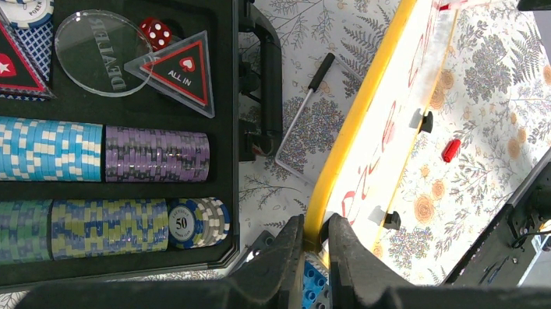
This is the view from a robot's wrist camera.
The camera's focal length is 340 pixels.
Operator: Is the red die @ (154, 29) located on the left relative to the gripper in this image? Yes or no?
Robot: yes
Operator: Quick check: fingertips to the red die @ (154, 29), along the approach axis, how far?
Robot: roughly 0.166 m
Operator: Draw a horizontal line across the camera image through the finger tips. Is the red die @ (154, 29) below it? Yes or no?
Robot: no
